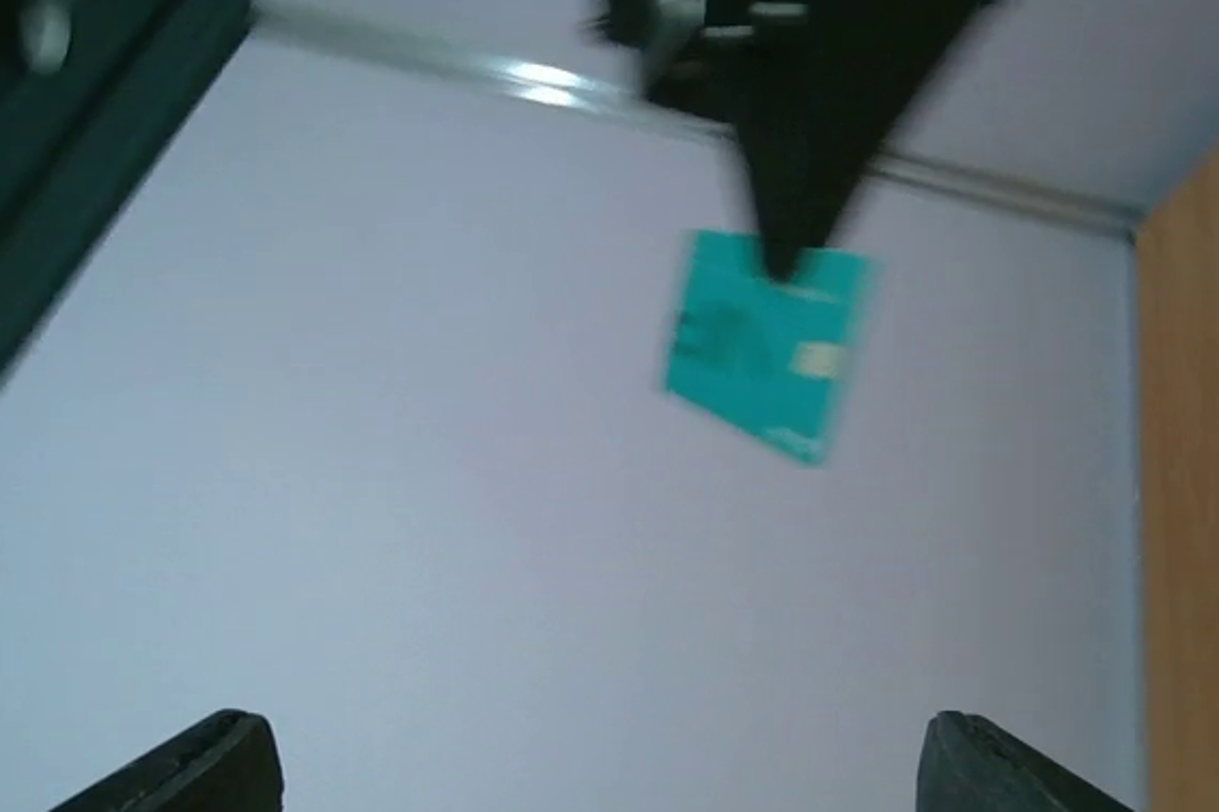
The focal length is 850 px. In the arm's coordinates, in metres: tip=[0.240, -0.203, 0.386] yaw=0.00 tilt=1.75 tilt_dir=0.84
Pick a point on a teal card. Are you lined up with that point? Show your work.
Teal card: at (761, 350)
Spot straight below the gripper: right of the picture
Offset right in the picture: about 0.108 m, after correcting for the viewing angle (in raw pixels, the point is left of the landing spot)
Offset up in the picture: about 0.109 m
Picture right, in the arm's axes = (cos(yaw), sin(yaw)) = (cos(0.00), sin(0.00)) = (1.000, 0.000)
Picture up, in the arm's axes = (-sin(yaw), cos(yaw)) = (0.000, 1.000)
Move = offset right * picture right + offset up * picture up = 0.108 * (1.000, 0.000) + 0.109 * (0.000, 1.000) = (0.108, 0.109) m
Goal = tip + move = (0.240, -0.203) + (0.108, 0.109) = (0.348, -0.094) m
Distance to move = sqrt(0.108^2 + 0.109^2) = 0.153 m
Lined up (within 0.02 m)? 0.153 >= 0.02, so no
